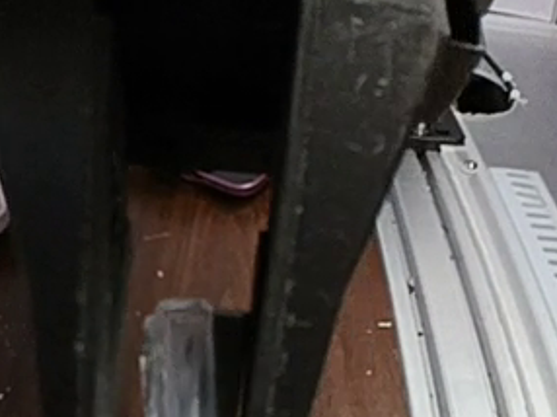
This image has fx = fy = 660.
Which one's nearer, the spot at pixel column 443, row 246 or the spot at pixel column 293, row 152? Answer in a sentence.
Pretty sure it's the spot at pixel column 293, row 152.
Depth reading at the spot at pixel column 458, row 225? Answer in a sentence.
It's roughly 15.4 inches from the lens.
How far does the camera sit from the spot at pixel column 417, row 287? Tell me briefly.
Depth: 13.8 inches.
What distance is there between the spot at pixel column 443, row 246 and the spot at pixel column 458, row 225? Tell me briefly.
Close to 1.0 inches.
whats closer to the camera the spot at pixel column 491, row 304 or the spot at pixel column 482, row 390
Answer in a sentence.
The nearer one is the spot at pixel column 482, row 390.
What is the depth value of the spot at pixel column 474, row 332? Tell me briefly.
Approximately 12.7 inches.
